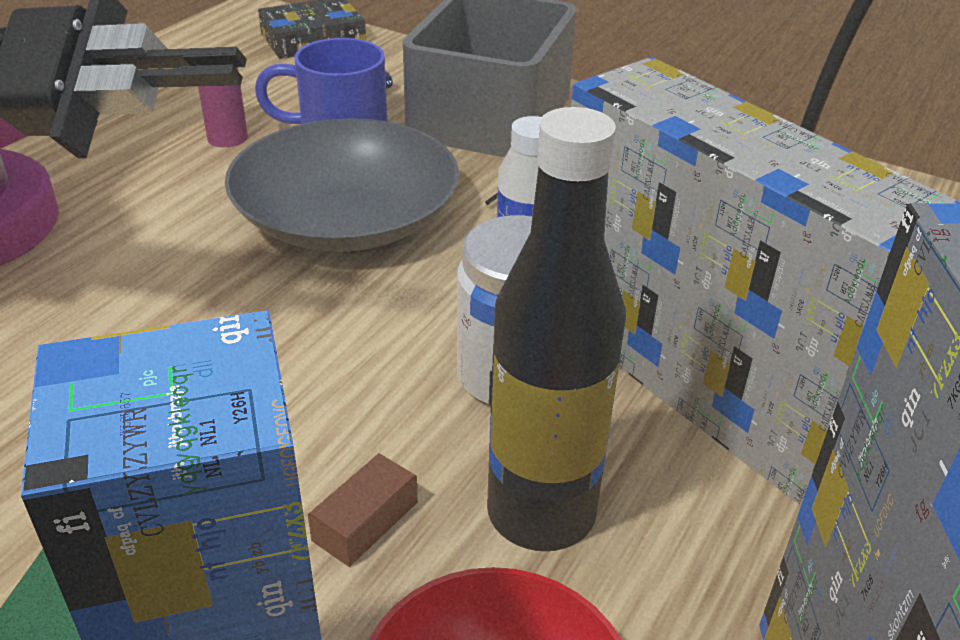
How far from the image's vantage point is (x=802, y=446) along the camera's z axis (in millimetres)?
512

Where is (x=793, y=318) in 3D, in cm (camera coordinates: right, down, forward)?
(15.7, -0.1, 48.3)

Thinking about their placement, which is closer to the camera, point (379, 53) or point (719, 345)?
point (719, 345)

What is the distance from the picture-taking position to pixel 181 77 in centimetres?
46.1

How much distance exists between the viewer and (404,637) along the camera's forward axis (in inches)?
17.25

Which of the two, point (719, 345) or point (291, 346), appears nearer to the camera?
point (719, 345)

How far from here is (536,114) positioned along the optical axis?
80.8 cm

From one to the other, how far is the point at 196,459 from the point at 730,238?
31.9 cm

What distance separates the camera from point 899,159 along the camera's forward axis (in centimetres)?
220.9

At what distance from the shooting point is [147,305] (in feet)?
2.155

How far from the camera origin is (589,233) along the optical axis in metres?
0.398

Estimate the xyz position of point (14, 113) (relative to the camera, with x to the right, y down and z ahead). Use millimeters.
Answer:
(-228, -101, 471)

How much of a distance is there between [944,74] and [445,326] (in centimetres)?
240.0

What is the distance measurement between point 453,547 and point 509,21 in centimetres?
56.5

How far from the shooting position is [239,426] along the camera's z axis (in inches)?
10.95

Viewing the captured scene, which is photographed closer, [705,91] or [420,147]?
[705,91]

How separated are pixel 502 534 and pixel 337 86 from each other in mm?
422
